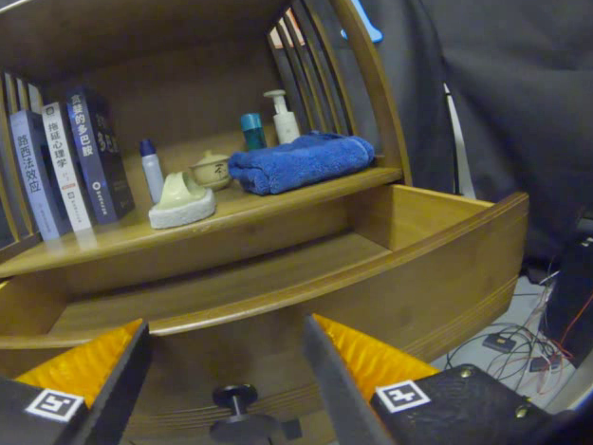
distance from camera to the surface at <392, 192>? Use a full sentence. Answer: From the lens, the surface at <392, 192> is about 38.3 cm away.
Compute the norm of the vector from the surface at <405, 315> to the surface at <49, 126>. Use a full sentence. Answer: Going straight from the surface at <405, 315> to the surface at <49, 126> covers 56.9 cm.
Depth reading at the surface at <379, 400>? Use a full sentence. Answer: The scene depth at the surface at <379, 400> is 7.5 cm.
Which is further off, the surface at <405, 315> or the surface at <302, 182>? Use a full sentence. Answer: Comparing the surface at <405, 315> with the surface at <302, 182>, the object at greater depth is the surface at <302, 182>.
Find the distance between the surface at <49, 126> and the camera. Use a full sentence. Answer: The distance between the lens and the surface at <49, 126> is 37.3 cm.
